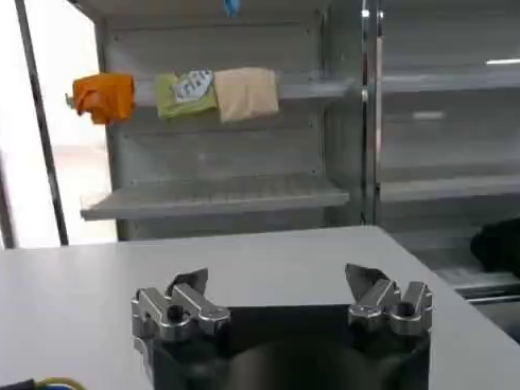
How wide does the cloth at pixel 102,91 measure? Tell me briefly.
My estimate is 18.6 centimeters.
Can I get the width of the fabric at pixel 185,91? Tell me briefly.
The fabric at pixel 185,91: about 17.9 centimeters.
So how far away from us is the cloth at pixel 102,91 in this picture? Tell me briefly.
Roughly 107.8 centimeters from the viewpoint.
